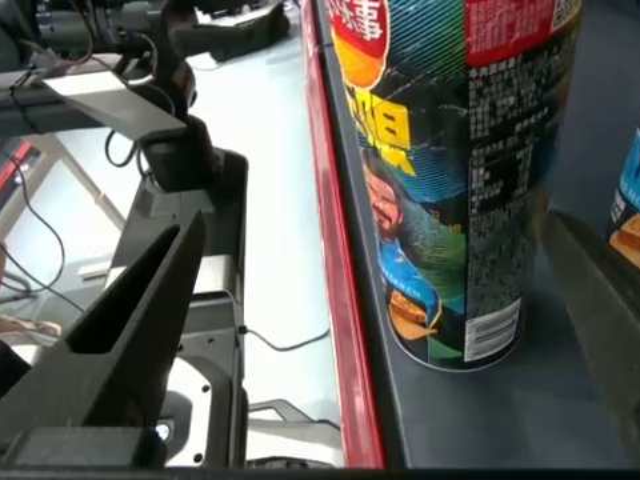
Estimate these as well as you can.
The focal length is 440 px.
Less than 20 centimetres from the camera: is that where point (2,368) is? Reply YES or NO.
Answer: NO.
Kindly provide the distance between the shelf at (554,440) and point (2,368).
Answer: 32.9 centimetres.
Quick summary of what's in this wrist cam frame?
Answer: Black gripper fingers are on either side of a colorful printed snack can on a dark surface with a red edge, with black robotic equipment and cables over a pale floor to the left.
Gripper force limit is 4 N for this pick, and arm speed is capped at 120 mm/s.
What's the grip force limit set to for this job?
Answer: 4 N
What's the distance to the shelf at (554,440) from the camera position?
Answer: 17.1 centimetres.
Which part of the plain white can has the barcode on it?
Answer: The can isn't plain white; it's mostly dark with colorful graphics, and the barcode is near its bottom.
